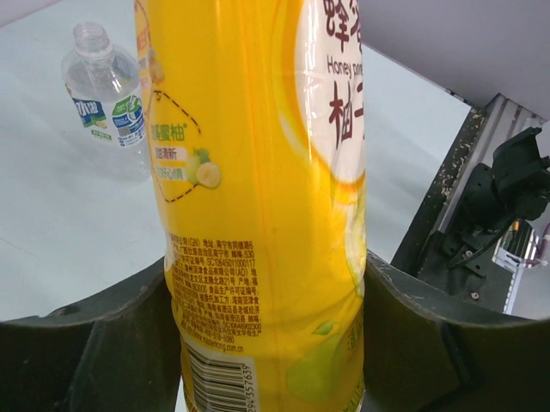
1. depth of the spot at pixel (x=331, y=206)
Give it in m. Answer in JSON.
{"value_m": 0.079}
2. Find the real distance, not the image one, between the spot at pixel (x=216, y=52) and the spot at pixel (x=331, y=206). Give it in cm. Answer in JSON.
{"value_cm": 4.1}
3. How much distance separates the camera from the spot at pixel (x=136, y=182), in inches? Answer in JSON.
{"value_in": 17.4}
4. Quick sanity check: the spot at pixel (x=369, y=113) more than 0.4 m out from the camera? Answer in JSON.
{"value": true}
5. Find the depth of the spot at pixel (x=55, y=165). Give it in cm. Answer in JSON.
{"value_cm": 43.5}
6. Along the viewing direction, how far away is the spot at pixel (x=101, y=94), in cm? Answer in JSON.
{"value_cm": 31.7}
